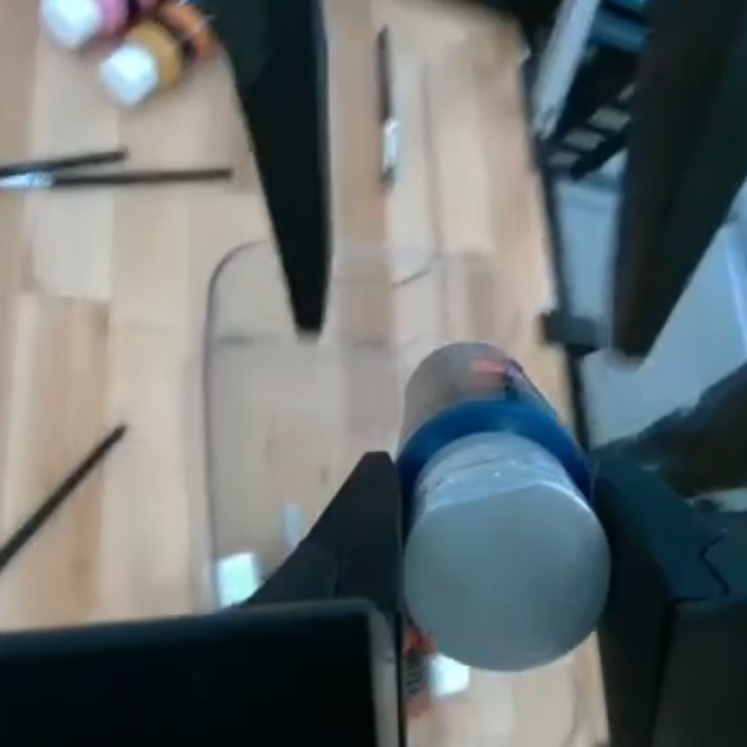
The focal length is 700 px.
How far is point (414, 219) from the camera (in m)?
0.50
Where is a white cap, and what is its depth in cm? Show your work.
Pixel: (131, 67)
Opposite edges: (111, 94), (150, 54)
Size in pixels = sqrt((150 - 111)^2 + (94 - 54)^2) = 56 px
True size: about 3.2 cm
Distance = focal length * true size / size in pixels = 700 * 3.2 / 56 = 40.0 cm
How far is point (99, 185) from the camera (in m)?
0.39
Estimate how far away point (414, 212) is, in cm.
49.8
